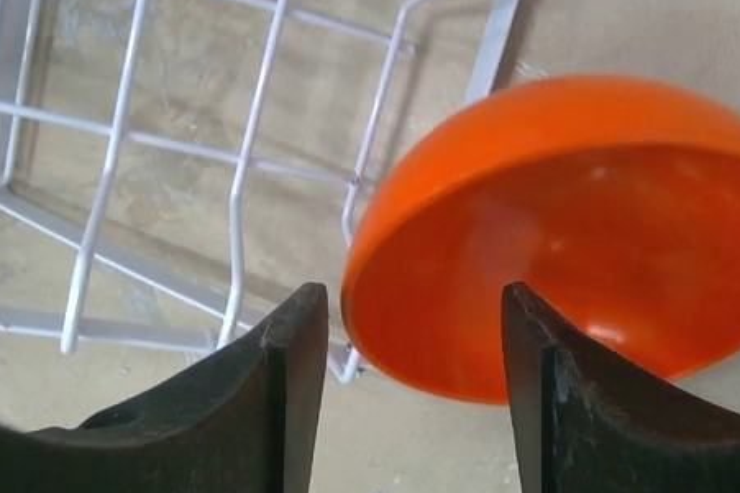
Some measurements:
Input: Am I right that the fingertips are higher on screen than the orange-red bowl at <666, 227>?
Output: no
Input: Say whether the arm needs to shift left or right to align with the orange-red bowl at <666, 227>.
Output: right
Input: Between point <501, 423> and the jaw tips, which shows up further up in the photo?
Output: the jaw tips
